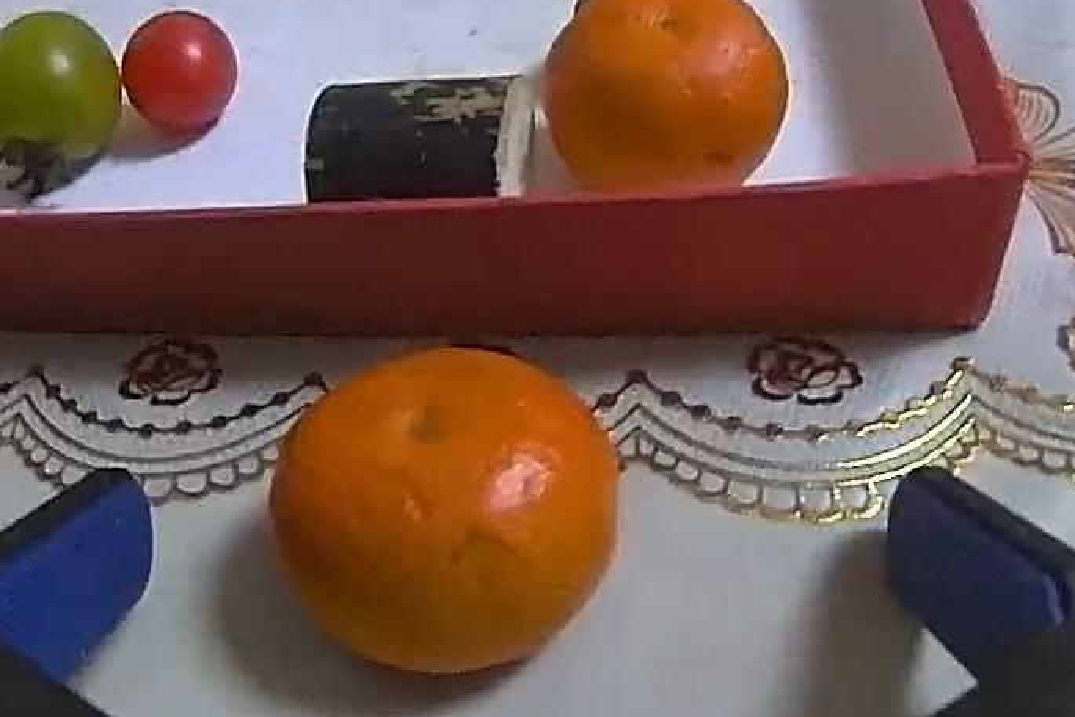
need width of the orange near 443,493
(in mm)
43 mm
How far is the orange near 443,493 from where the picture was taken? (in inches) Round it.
5 in
